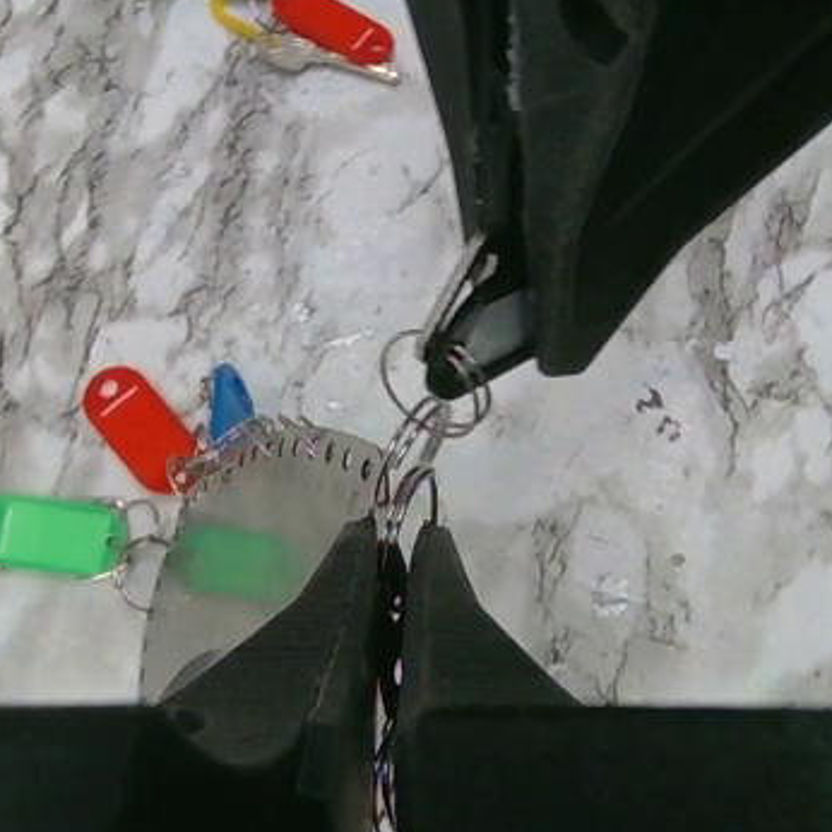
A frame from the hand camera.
To slide the blue key @ column 229, row 395 away from the centre of the photo, which side of it should you push on, right or left?
right
Which would survive longer if the image were gradually cropped from the right: the blue key @ column 229, row 395 or the green key @ column 27, row 532?
the green key
In an image editor, if I drag the red key @ column 308, row 10 horizontally until it overlaps the gripper, which direction, left or right, do I drag?
right
After a left-right flip of the image, is the red key @ column 308, row 10 to the left or right of the green key @ column 27, row 532?
left
Scanning this photo from top to bottom, which do you reach first, the green key @ column 27, row 532 or the red key @ column 308, row 10?
the red key
